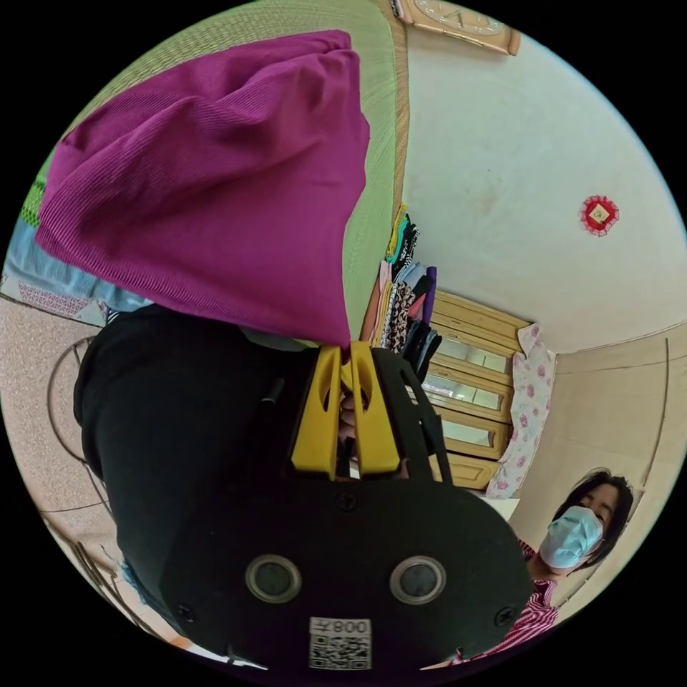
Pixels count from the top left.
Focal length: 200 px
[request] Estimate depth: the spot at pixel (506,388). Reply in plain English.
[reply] The camera is separated from the spot at pixel (506,388) by 177.9 cm.
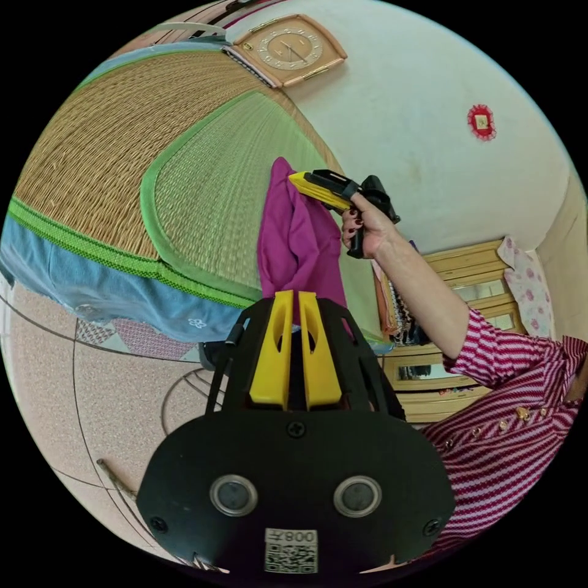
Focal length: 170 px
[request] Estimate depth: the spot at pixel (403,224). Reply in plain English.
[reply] The camera is separated from the spot at pixel (403,224) by 143.3 cm.
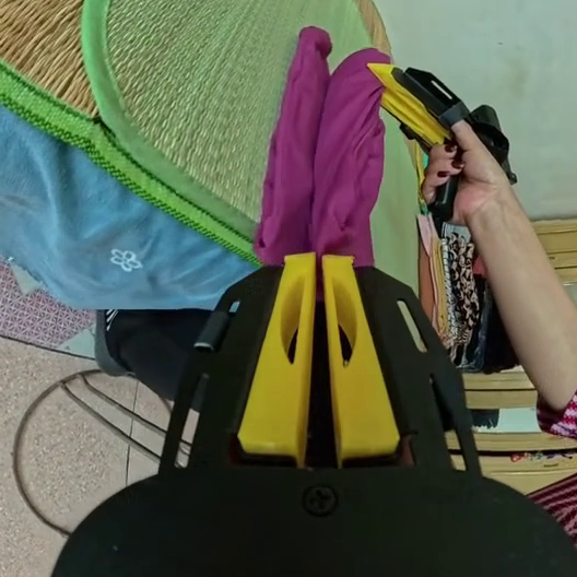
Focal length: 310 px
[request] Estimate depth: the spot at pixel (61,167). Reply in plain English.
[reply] The camera is separated from the spot at pixel (61,167) by 12.4 cm.
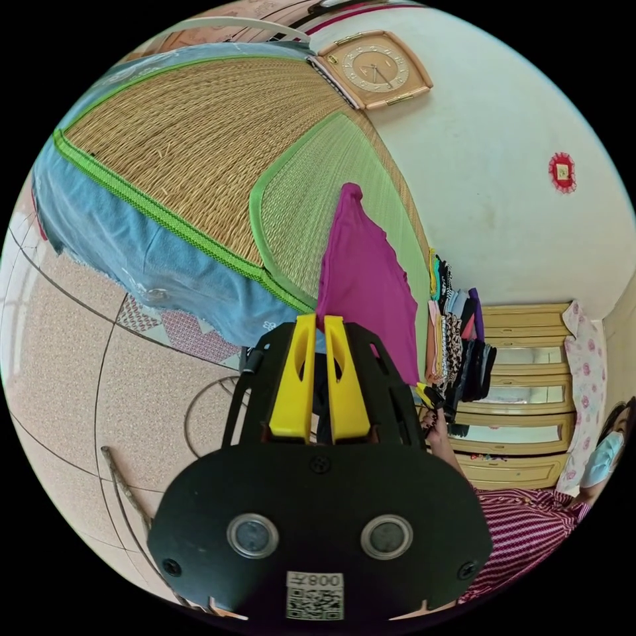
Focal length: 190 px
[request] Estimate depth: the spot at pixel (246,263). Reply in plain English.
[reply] The camera is separated from the spot at pixel (246,263) by 18.6 cm.
